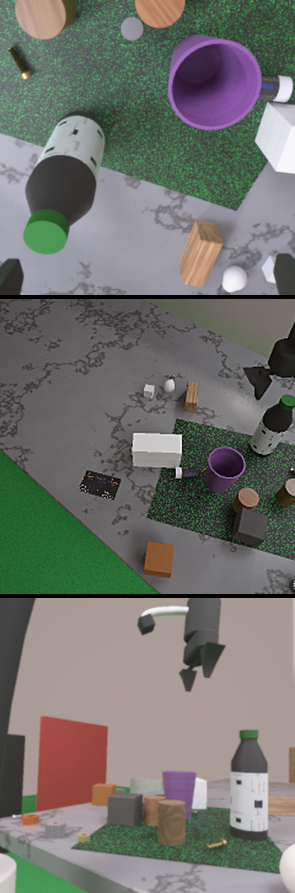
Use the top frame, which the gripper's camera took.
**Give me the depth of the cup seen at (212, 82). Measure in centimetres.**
35.5 cm.

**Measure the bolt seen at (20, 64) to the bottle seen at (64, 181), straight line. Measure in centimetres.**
15.2 cm.

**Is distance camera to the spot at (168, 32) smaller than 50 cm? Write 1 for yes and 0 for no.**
1

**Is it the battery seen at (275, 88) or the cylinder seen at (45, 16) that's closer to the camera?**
The cylinder.

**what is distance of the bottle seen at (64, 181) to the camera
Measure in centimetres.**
26.6 cm.

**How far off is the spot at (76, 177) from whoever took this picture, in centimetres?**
27.3 cm.

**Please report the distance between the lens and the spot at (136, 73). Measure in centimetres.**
36.5 cm.

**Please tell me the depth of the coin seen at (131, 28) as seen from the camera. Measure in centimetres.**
34.3 cm.

